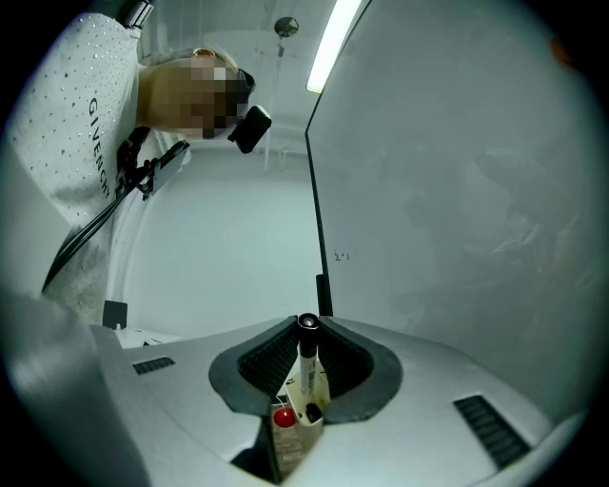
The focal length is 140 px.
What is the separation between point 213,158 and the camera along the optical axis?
192.8 centimetres

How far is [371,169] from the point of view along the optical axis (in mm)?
188

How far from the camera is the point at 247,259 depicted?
1.552 metres

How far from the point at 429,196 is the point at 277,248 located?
1635mm

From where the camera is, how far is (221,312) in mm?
1288

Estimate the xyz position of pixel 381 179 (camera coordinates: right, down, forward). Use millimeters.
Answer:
(103, -86, 172)

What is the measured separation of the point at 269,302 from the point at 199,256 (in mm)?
959

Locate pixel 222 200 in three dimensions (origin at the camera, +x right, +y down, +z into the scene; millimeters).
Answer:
(-1095, -566, 1724)

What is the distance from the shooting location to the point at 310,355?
103 mm

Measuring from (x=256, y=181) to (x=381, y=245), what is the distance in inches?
85.27

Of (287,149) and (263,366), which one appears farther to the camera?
(287,149)

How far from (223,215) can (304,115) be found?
6.677ft

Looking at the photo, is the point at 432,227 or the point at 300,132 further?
the point at 300,132

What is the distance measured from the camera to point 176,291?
1224mm

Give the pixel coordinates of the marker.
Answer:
[306, 374]

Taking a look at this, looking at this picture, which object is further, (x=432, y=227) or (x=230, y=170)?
(x=230, y=170)

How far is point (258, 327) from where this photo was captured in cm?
132.6

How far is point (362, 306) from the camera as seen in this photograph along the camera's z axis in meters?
0.186
